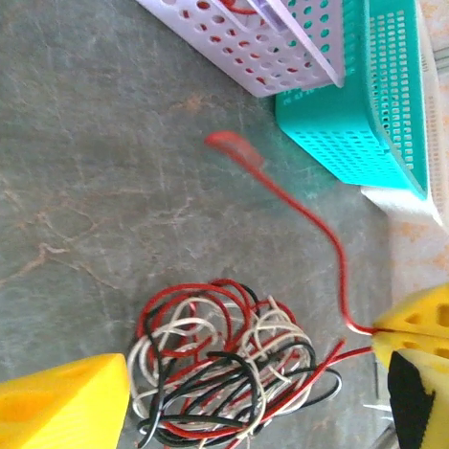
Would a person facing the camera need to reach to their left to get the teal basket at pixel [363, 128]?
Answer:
Yes
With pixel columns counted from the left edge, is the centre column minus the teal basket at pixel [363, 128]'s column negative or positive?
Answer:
Negative
